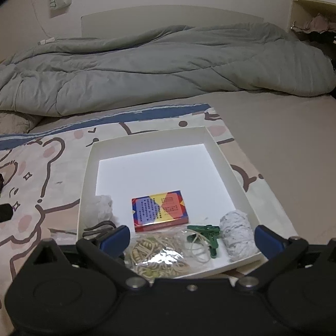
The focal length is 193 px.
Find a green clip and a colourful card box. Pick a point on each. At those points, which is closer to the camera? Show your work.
Green clip: pixel (207, 237), depth ≈ 28.6 cm
Colourful card box: pixel (159, 210), depth ≈ 31.5 cm
Depths: 28.6 < 31.5
Answer: green clip
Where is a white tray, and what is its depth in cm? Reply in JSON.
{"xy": [148, 139], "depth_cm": 43.5}
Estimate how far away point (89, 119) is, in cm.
56.8
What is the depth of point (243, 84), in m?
0.736
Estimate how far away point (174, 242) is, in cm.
27.6
